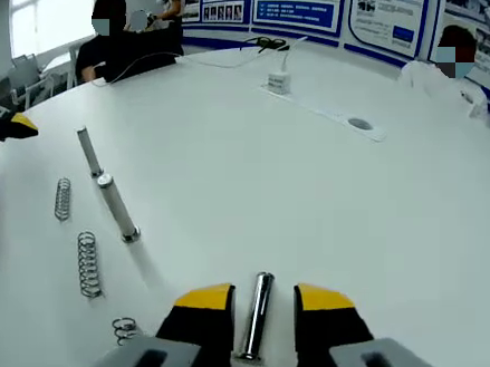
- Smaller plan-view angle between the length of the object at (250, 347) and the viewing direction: 11 deg
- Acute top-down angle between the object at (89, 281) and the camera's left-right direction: 65 deg
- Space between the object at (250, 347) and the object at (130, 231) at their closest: 10 centimeters
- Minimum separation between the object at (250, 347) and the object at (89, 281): 10 centimeters
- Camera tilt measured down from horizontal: 41 deg
